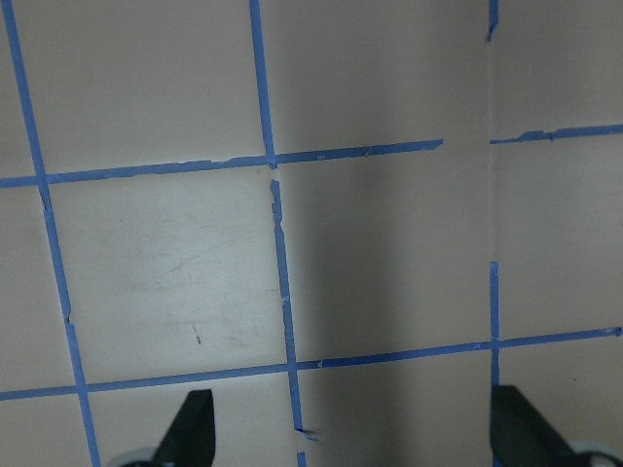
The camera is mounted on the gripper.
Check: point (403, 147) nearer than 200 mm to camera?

No

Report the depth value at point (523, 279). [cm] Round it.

52 cm

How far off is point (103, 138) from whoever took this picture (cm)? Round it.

47 cm

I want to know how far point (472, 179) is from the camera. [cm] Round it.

50 cm

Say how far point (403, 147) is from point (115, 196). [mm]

311 mm

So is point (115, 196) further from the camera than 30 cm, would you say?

Yes

